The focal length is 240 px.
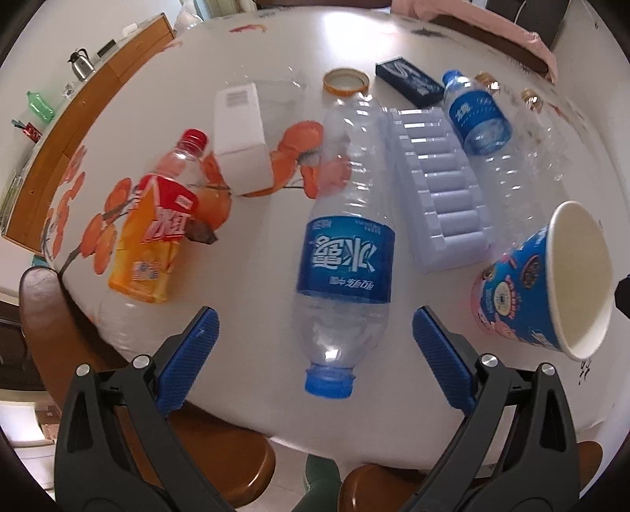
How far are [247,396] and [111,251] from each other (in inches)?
9.21

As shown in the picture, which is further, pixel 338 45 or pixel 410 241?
pixel 338 45

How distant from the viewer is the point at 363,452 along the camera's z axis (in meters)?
0.15

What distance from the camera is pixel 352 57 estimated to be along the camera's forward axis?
282mm

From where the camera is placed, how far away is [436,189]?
0.19m

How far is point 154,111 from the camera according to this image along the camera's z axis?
28.8 centimetres

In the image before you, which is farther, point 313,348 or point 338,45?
point 338,45

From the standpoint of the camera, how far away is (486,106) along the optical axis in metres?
0.17

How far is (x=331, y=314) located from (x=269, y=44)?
45.1cm

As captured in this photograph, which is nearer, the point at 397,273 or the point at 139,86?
the point at 397,273

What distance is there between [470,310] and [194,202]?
0.862ft

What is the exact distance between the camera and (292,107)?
0.825ft

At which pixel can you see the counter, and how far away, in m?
[252,283], 0.197 m

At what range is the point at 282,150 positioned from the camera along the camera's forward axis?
23.3 cm

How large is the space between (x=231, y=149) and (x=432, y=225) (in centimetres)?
16.9

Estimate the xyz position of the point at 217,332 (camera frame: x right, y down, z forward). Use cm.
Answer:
(-4.8, 4.1, 10.5)

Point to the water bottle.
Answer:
(347, 252)

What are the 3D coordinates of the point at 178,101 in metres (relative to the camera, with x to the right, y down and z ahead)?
(-0.216, -0.230, 0.285)

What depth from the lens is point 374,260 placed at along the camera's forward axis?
13.8cm
